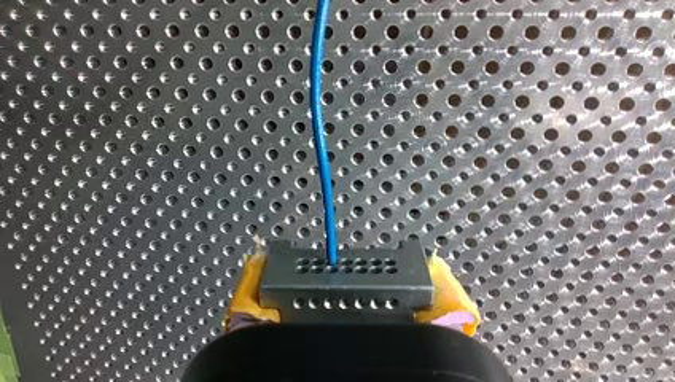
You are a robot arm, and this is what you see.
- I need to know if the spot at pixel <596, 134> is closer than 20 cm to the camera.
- no
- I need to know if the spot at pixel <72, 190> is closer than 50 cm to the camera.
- yes
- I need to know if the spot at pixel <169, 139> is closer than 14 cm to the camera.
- no
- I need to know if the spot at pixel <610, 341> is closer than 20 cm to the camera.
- no
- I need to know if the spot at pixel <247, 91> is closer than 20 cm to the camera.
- no
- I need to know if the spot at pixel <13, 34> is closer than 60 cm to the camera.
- yes
